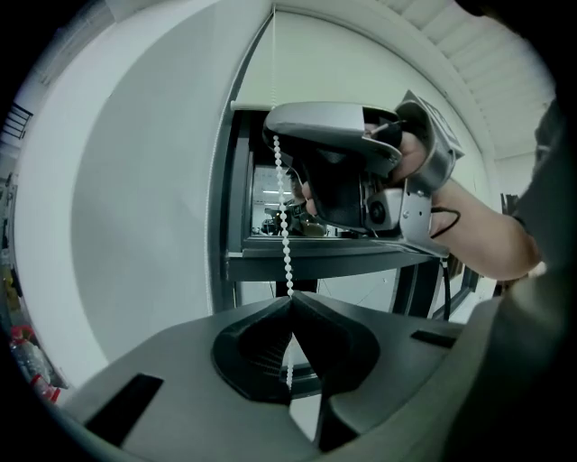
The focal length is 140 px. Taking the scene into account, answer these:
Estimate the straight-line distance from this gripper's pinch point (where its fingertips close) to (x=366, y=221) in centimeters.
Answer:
9.5

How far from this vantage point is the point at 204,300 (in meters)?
0.215

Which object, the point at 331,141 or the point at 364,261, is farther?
the point at 364,261

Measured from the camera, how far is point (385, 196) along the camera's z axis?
106 millimetres

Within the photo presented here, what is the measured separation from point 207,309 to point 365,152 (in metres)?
0.351

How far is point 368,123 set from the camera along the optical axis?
9.9 centimetres

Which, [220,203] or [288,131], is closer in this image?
[288,131]

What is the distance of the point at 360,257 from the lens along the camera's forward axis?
1.194 feet

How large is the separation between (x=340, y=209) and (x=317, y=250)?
223 mm

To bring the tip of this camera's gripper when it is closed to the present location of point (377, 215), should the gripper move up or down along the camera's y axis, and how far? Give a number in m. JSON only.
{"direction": "up", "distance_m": 0.066}

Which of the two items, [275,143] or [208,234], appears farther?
[208,234]

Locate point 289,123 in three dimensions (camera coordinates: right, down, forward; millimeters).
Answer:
(1, -96, 105)

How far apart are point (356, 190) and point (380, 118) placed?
7.9 centimetres

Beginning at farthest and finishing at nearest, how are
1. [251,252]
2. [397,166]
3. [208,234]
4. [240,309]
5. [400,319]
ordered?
[251,252] → [208,234] → [397,166] → [240,309] → [400,319]

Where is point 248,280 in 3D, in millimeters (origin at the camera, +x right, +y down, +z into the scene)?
(-97, 126, 313)

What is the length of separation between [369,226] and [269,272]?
255 millimetres

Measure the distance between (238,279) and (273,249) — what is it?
0.115m

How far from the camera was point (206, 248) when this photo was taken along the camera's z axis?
0.757ft

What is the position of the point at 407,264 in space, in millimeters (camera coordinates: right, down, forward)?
(462, 140, 416)

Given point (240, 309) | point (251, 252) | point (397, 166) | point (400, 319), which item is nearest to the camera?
point (400, 319)

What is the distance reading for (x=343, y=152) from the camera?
0.117 meters

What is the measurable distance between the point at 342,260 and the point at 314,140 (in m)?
0.320

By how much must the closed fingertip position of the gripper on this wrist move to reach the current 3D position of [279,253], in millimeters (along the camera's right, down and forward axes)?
(-30, 5, 208)

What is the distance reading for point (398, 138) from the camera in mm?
96

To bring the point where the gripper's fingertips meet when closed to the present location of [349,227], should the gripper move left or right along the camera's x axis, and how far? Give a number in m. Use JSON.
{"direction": "right", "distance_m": 0.055}

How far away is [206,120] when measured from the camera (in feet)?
0.605

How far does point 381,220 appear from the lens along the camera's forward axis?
0.113 metres
